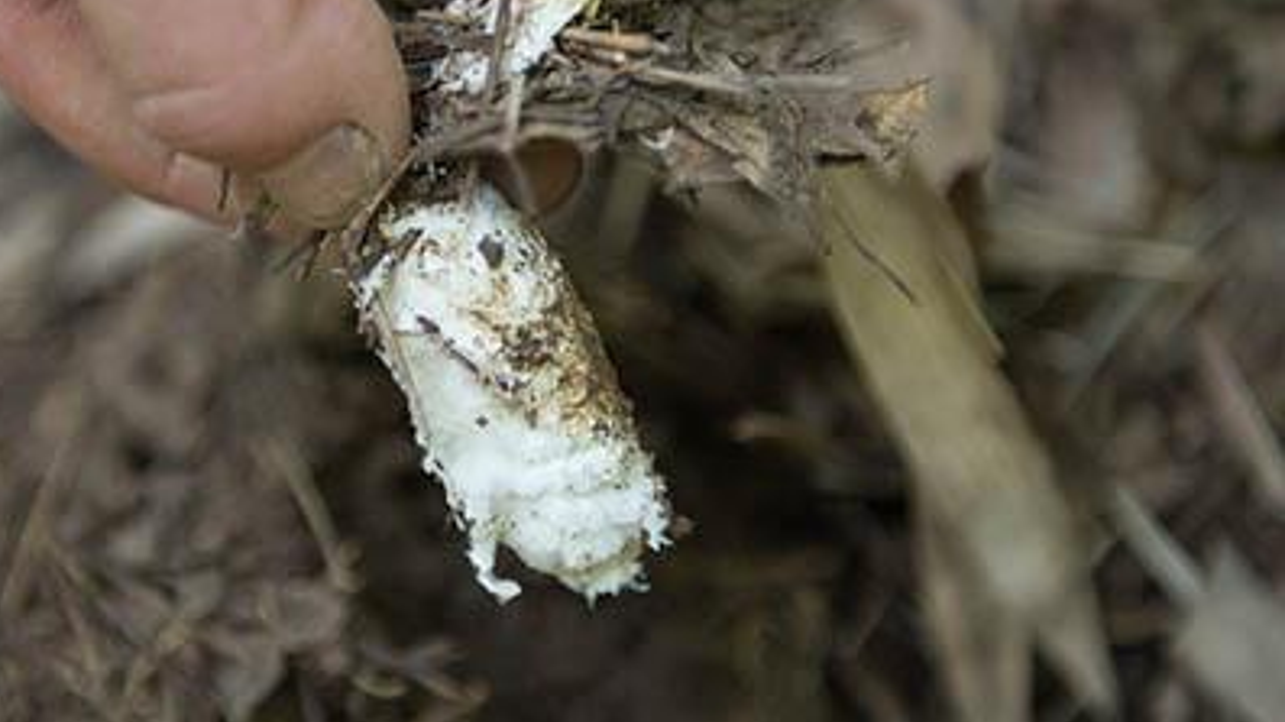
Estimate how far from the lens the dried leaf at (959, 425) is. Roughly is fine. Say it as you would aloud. forty-four centimetres
